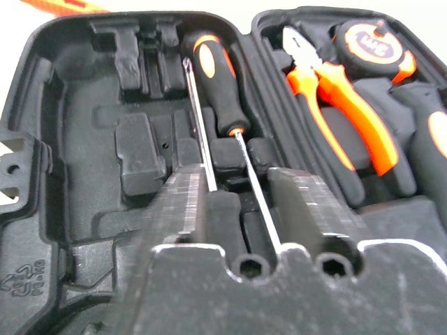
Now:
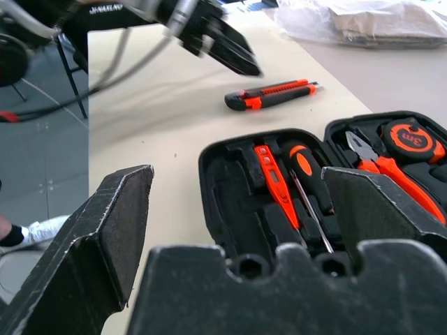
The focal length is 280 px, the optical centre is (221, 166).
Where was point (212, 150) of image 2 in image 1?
[66, 27]
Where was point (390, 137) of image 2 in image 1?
[344, 40]
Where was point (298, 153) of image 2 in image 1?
[203, 46]
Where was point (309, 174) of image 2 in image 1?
[211, 75]
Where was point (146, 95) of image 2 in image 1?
out of view
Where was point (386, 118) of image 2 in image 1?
[345, 17]
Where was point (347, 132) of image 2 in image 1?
[286, 29]
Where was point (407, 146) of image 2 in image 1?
[365, 54]
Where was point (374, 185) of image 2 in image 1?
on the gripper
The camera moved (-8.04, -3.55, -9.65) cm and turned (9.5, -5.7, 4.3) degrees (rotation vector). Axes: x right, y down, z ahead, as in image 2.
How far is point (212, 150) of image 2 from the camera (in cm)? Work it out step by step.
In image 1: (66, 27)
Lens distortion: small
Without the rotation = (66, 27) rotated by (-9.5, 5.7, -4.3) degrees = (101, 95)
Parallax in x = 101 - 212 = -111 px
Pixels from centre = 101 - 221 = -120 px
Depth = (focal length · move right - pixels from centre · move ahead) / parallax = (280 · (-8.04) - (-120) · (-9.65)) / (-111) = (-2251.2 - 1158) / (-111) = -3409.2 / (-111) = 30.7 cm
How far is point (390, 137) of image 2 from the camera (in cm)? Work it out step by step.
In image 1: (344, 40)
Lens distortion: small
Without the rotation = (344, 40) rotated by (-9.5, 5.7, -4.3) degrees = (362, 78)
Parallax in y = 78 - 137 = -59 px
Pixels from centre = 78 - 166 = -88 px
Depth = (focal length · move down - pixels from centre · move ahead) / parallax = (280 · (-3.55) - (-88) · (-9.65)) / (-59) = (-994 - 849.2) / (-59) = -1843.2 / (-59) = 31.2 cm
